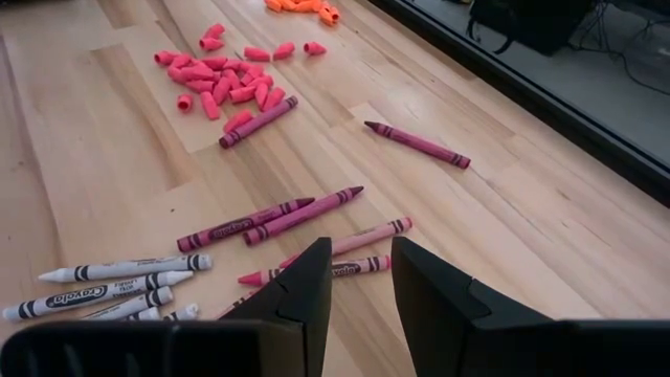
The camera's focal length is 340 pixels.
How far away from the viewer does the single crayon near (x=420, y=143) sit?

0.277 m

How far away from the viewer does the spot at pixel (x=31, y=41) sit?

0.326 m

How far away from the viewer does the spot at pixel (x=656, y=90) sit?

1.860 m

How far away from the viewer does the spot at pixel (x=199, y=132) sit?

0.271 m

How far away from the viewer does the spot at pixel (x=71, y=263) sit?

0.196 m

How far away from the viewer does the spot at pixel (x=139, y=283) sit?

0.188 m

